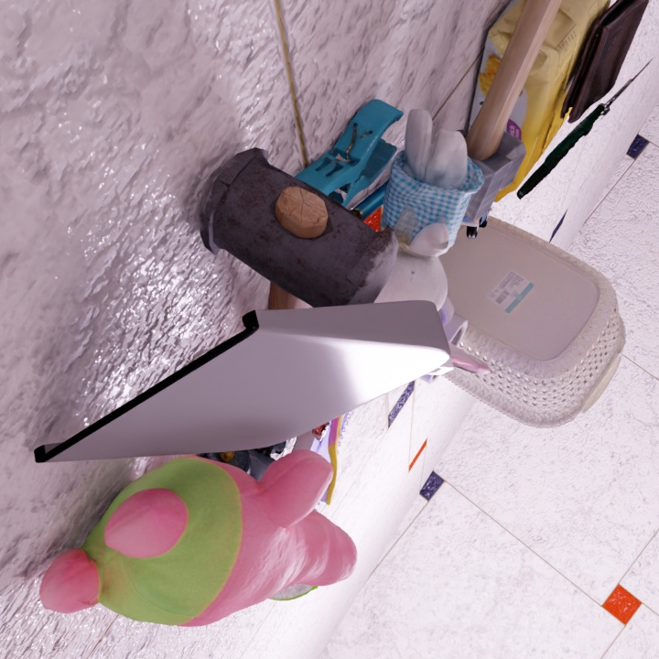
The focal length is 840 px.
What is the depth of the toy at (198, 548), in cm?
54.4
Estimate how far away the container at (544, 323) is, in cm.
94.0
